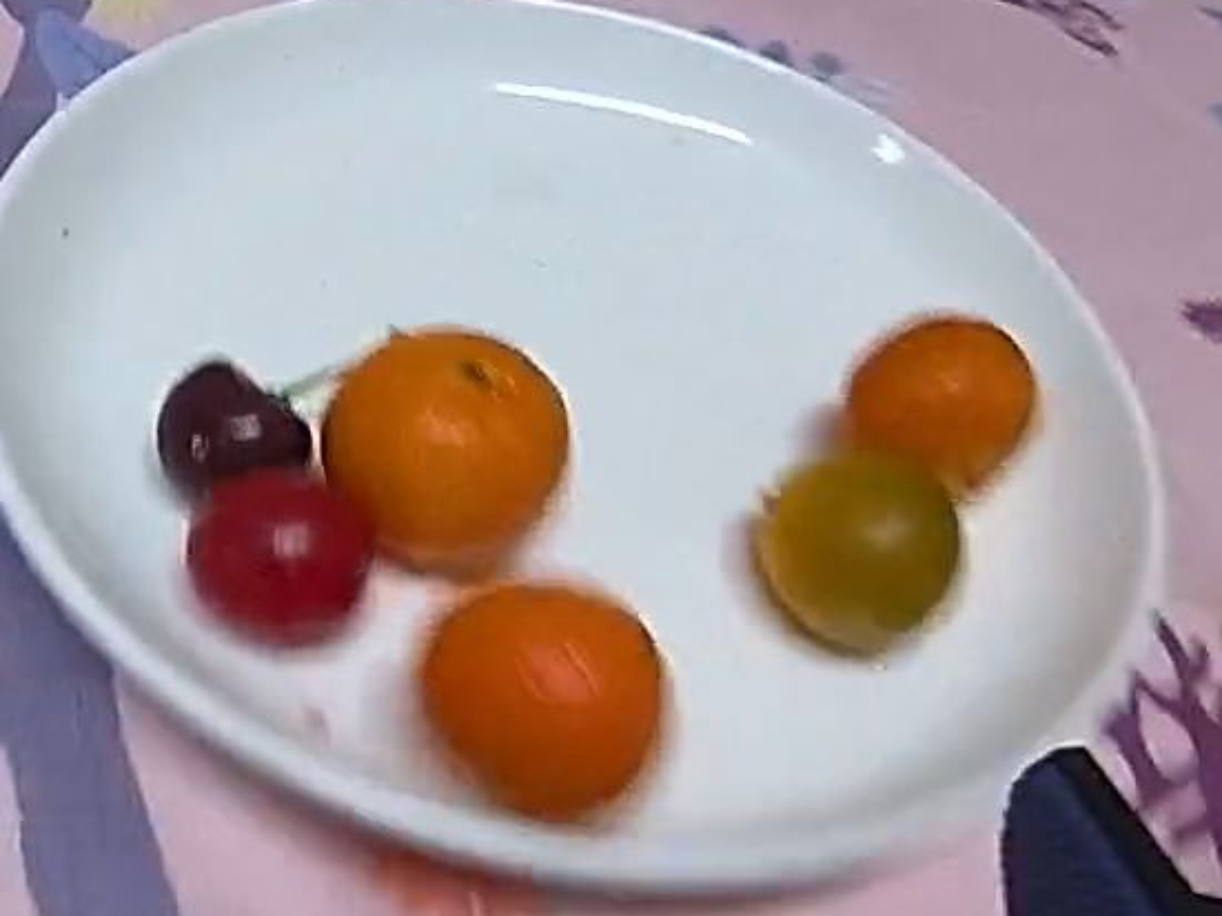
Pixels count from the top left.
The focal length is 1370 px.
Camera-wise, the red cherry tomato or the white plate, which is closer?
For the red cherry tomato versus the white plate, closer to the camera is the red cherry tomato.
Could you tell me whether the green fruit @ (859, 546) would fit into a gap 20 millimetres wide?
No
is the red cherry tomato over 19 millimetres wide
Yes
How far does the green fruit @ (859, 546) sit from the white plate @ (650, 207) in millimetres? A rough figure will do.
Measured point to point, the white plate @ (650, 207) and the green fruit @ (859, 546) are 134 millimetres apart.
